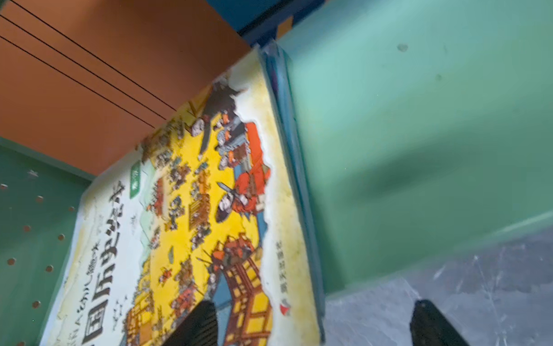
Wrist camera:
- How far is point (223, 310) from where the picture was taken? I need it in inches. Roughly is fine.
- Roughly 6 in.
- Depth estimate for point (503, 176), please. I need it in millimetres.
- Roughly 108 mm.
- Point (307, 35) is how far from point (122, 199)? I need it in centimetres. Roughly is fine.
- Roughly 20 cm.
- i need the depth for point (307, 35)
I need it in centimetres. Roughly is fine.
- Roughly 23 cm.
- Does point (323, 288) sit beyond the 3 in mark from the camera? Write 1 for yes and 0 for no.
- 1
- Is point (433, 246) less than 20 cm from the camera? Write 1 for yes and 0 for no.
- 1
